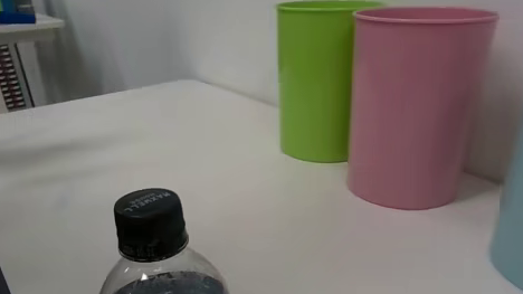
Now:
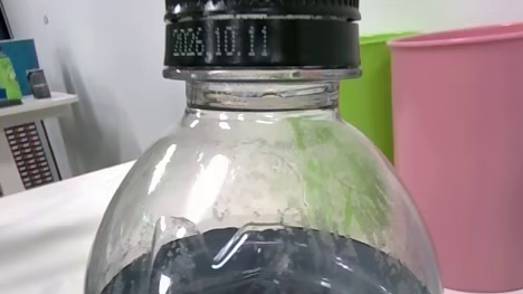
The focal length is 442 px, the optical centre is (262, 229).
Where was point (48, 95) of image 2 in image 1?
[33, 17]
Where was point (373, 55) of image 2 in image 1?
[340, 22]
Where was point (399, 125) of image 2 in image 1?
[352, 81]
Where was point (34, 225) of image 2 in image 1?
[37, 140]
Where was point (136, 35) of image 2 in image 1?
out of view
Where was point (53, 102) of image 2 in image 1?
[38, 25]
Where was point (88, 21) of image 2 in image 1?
out of view
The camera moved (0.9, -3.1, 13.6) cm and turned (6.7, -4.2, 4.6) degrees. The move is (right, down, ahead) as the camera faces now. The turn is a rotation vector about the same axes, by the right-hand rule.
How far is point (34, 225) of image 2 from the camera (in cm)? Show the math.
Same point in image 1: (37, 140)
Lens distortion: small
With the camera's turn undone = (37, 140) rotated by (-6.7, 4.2, -4.6) degrees = (75, 211)
Parallax in x = 75 − 34 = 41 px
Pixels from centre = 75 − 262 = -187 px
Depth = (focal length × move right − pixels from centre × move ahead) / parallax = (442 × 0.9 − (-187) × 13.6) / 41 = (397.8 − (-2543.2)) / 41 = 2941 / 41 = 71.7 cm
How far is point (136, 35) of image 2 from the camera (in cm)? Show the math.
Same point in image 1: out of view, so can't triangulate
Depth by eye ≈ 128.9 cm
